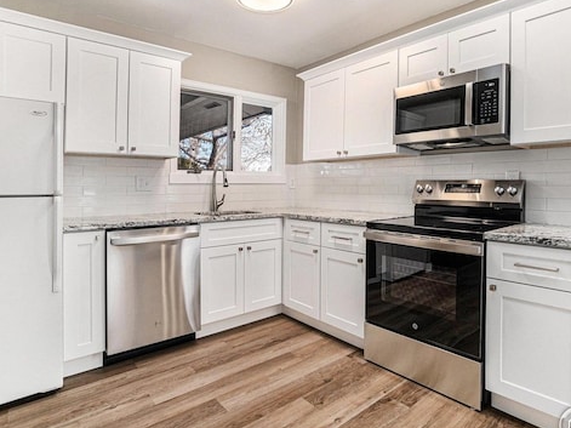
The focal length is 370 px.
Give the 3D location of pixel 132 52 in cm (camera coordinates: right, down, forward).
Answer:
(-112, -119, 286)

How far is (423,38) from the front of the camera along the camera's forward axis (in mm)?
2503

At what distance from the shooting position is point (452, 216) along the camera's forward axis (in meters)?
2.56

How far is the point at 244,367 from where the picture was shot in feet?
8.22

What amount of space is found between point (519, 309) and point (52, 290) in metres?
2.47

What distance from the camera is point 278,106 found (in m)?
4.15

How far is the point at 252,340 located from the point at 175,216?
1138mm

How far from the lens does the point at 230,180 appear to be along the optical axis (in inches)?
148

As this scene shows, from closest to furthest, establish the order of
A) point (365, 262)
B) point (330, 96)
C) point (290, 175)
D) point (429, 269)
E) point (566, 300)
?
point (566, 300) < point (429, 269) < point (365, 262) < point (330, 96) < point (290, 175)

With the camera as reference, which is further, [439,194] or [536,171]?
[439,194]

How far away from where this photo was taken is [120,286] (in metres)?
2.58

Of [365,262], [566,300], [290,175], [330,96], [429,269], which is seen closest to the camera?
[566,300]

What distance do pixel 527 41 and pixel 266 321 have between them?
2.81 metres

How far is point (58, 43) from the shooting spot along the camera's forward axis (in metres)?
2.58

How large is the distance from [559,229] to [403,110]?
124cm

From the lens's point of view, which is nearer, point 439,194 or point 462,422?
point 462,422

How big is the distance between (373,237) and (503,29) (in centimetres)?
147

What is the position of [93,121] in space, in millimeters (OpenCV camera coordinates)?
(-1324, -645, 2738)

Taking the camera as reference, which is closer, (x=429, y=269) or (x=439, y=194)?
(x=429, y=269)

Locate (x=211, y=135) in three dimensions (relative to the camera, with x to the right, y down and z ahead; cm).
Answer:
(-71, -78, 375)

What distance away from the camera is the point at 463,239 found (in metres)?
1.92

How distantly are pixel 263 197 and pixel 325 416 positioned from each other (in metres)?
2.46

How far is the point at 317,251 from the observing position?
2.96m
